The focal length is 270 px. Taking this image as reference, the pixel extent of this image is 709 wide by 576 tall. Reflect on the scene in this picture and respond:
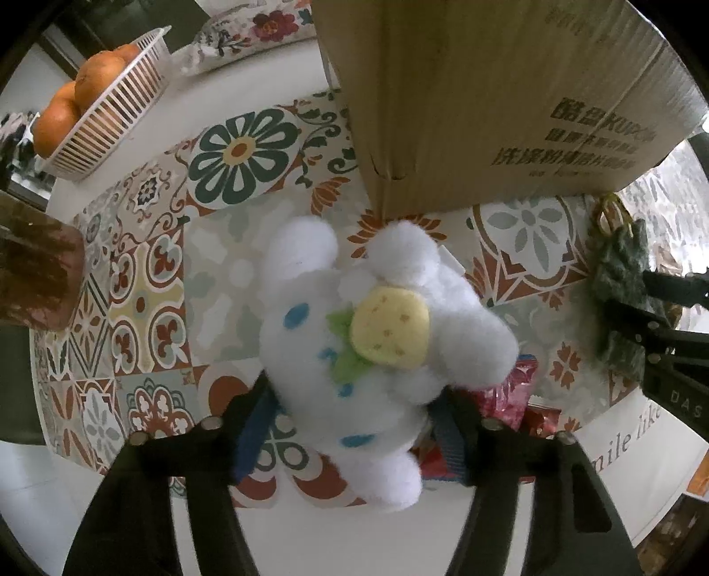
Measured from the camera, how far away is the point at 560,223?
14.5 cm

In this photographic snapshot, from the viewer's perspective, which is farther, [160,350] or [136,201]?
[136,201]

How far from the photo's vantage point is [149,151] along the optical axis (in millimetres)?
183

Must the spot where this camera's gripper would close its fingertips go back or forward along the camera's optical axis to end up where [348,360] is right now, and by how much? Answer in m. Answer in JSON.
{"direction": "back", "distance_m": 0.045}

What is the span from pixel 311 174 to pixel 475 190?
0.332 feet

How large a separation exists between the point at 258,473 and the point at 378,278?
139 millimetres

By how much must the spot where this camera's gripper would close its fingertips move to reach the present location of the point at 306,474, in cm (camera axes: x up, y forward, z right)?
(-6.6, 0.4, -2.6)

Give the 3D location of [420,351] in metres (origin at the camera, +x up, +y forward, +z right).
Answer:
(-0.015, 0.078, 0.021)

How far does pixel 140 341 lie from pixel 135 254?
0.071m

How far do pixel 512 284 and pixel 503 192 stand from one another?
0.179 feet

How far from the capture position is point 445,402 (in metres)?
0.087

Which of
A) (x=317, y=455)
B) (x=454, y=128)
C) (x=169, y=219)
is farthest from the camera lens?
(x=169, y=219)

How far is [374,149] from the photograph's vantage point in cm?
9.0

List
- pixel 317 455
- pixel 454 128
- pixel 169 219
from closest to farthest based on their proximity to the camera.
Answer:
pixel 454 128, pixel 317 455, pixel 169 219

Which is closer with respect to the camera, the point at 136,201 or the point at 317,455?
the point at 317,455

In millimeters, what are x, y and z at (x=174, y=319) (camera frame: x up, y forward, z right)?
(-12, 154, -118)

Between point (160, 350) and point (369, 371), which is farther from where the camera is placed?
point (160, 350)

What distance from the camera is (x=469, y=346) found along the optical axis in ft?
0.240

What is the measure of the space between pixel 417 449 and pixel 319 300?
4.00 inches

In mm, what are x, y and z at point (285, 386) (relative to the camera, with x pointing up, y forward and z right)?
(-31, 94, -24)

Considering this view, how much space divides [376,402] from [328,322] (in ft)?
0.102

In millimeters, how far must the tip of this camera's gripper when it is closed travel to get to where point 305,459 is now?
62

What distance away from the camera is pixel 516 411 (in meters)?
0.114

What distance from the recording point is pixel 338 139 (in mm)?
165

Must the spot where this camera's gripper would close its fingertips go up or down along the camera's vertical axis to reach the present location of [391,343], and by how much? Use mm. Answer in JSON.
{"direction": "up", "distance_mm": 22}

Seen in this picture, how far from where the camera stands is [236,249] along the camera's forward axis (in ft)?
0.516

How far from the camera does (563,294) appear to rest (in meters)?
0.138
